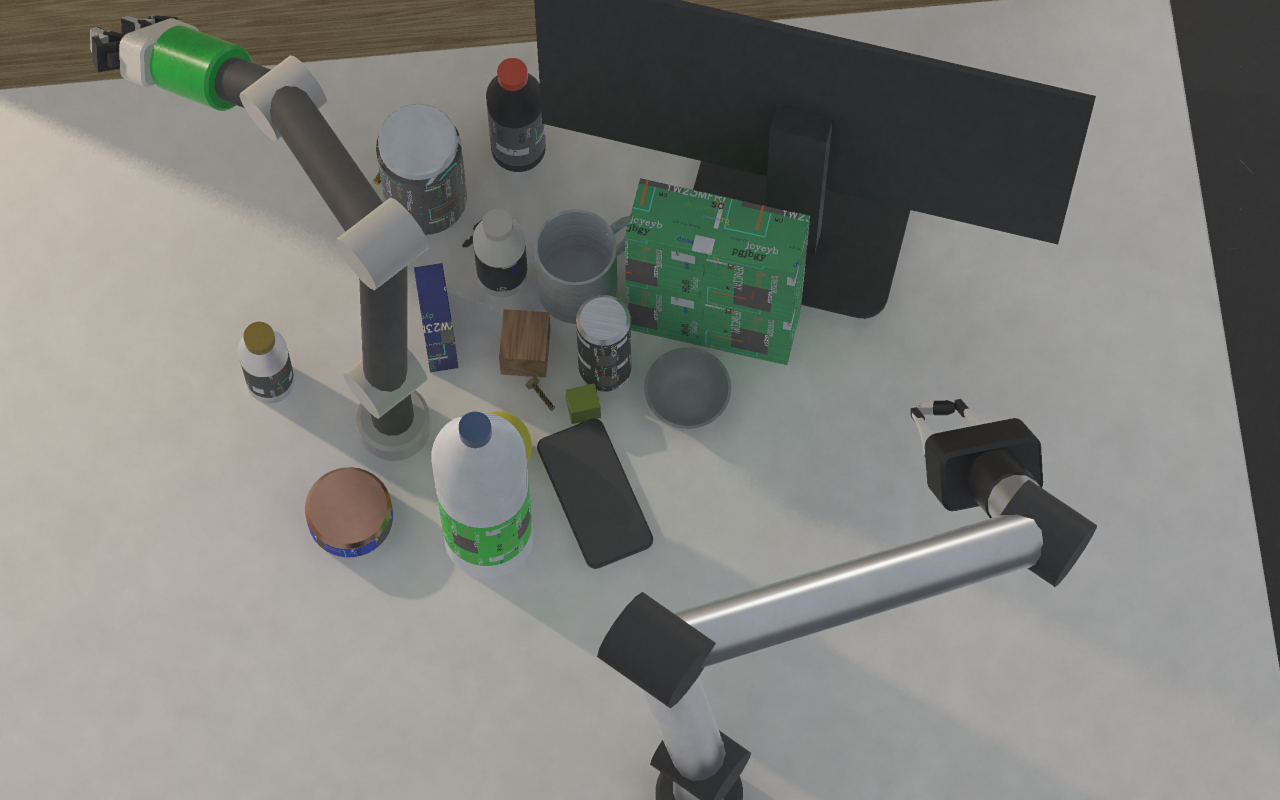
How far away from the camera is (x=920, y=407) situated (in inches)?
135.56

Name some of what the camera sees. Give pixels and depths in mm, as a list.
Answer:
- bottle (515, 117): 3730 mm
- phone (595, 493): 3716 mm

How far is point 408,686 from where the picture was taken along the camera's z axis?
365.5 cm

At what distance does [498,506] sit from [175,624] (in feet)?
1.27

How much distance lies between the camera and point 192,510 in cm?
372.0

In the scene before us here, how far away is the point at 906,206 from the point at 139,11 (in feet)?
3.07

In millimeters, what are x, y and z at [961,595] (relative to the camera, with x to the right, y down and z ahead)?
(315, 192, 3686)

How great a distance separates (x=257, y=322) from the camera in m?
3.66

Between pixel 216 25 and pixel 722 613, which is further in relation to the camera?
pixel 216 25

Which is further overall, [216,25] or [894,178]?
[216,25]

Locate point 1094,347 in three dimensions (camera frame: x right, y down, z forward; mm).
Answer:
(457, -53, 3779)

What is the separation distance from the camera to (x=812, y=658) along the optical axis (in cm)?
366.4

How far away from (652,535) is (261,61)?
87.5 cm

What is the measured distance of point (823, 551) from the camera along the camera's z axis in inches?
145.78

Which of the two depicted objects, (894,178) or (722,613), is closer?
(722,613)

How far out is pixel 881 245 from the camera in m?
3.81

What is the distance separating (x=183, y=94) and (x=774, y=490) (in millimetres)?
704

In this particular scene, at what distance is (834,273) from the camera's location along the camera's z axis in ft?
12.46
